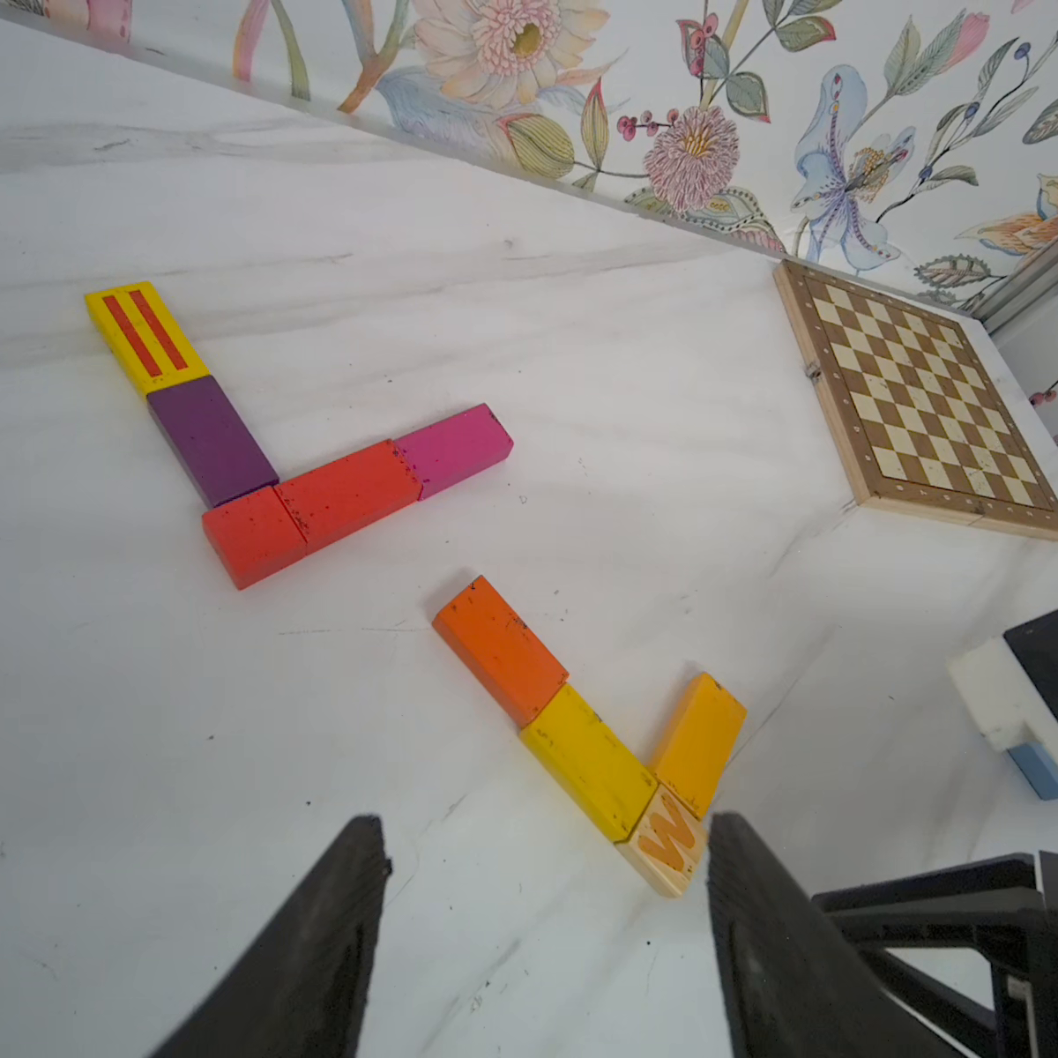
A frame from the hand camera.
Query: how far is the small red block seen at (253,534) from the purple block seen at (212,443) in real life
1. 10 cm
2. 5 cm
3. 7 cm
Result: 2. 5 cm
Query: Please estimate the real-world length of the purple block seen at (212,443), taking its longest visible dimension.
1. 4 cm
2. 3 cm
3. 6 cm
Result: 3. 6 cm
